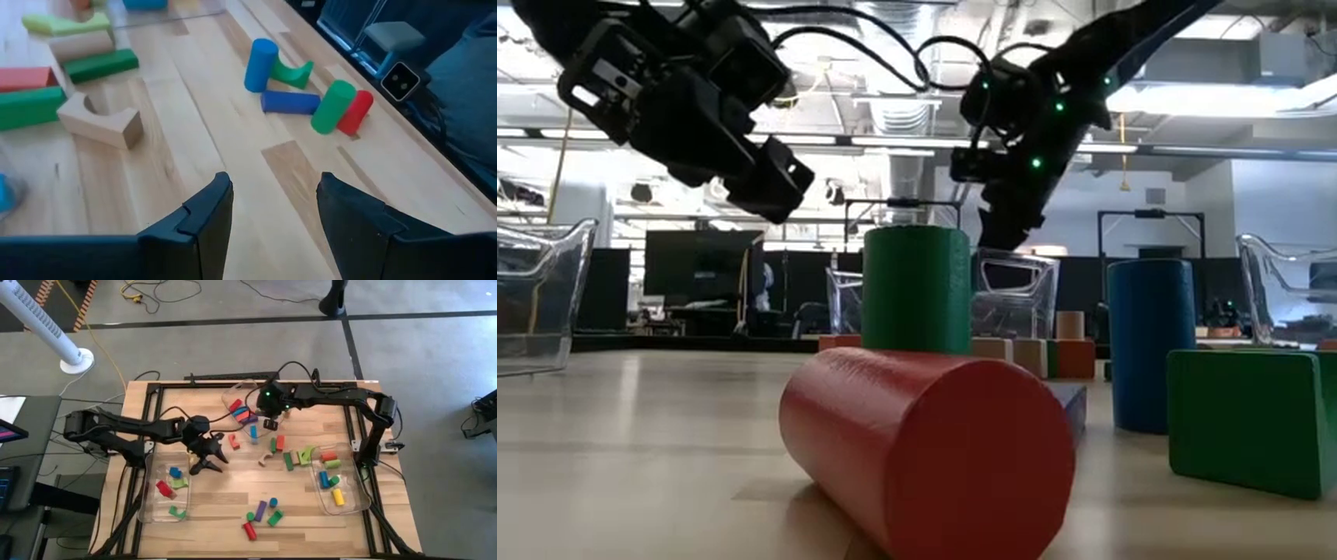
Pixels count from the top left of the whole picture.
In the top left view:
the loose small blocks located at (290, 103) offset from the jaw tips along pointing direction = 20.7 centimeters.
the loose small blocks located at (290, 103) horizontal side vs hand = Right.
